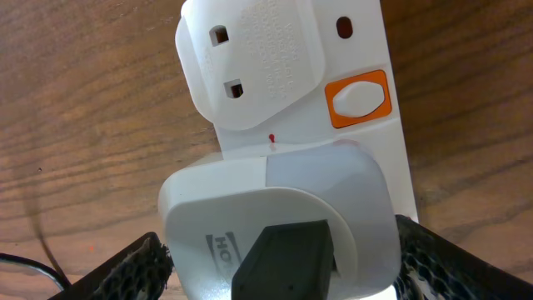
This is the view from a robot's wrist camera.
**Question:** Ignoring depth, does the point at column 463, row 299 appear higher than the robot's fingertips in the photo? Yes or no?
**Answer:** No

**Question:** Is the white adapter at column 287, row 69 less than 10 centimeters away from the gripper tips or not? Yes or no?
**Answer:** Yes

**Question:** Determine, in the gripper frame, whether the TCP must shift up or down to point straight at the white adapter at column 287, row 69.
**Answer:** Up

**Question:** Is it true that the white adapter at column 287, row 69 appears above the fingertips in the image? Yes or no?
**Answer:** Yes

